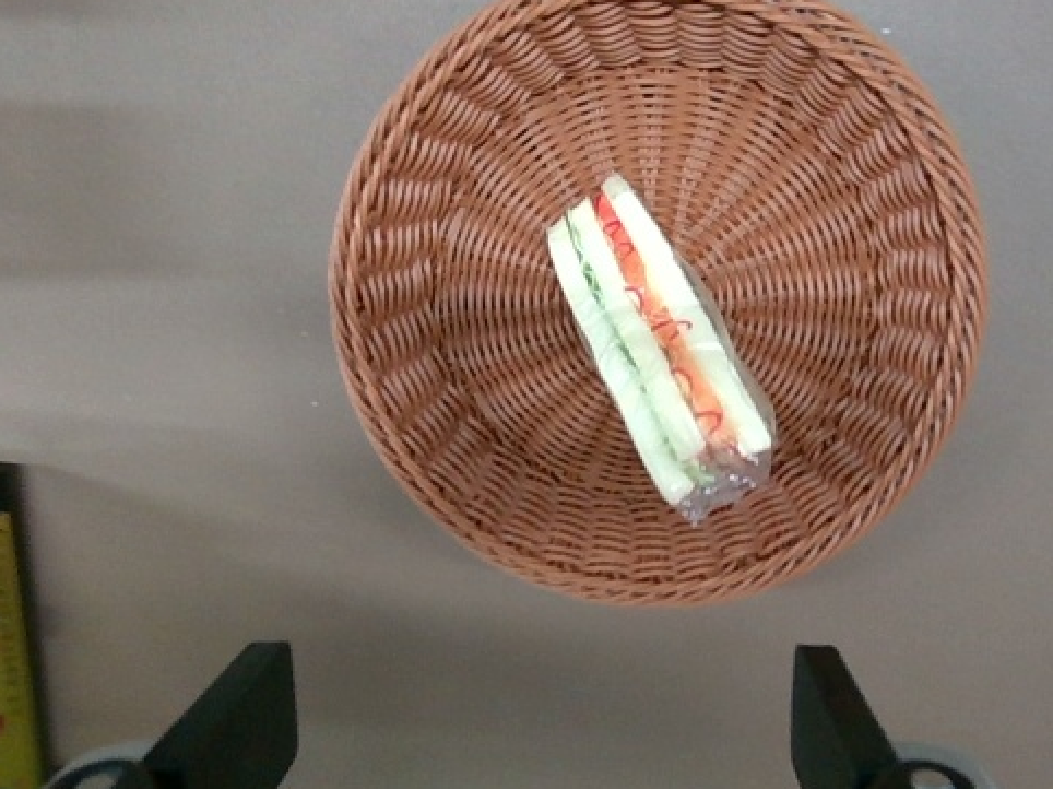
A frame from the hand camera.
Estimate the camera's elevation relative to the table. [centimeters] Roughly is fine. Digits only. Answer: 43
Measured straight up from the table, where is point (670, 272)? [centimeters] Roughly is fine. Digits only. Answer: 7
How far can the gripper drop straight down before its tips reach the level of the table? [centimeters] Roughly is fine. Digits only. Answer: 29
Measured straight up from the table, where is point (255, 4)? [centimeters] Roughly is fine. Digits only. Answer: 0
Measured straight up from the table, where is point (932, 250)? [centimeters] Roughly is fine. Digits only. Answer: 4
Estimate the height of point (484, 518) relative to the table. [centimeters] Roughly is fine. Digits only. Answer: 4
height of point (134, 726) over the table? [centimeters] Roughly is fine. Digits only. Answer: 0
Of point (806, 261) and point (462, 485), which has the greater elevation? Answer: point (462, 485)
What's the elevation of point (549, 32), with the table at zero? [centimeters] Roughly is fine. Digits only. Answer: 4
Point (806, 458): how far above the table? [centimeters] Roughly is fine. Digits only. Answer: 2
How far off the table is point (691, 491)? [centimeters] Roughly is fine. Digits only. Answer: 13
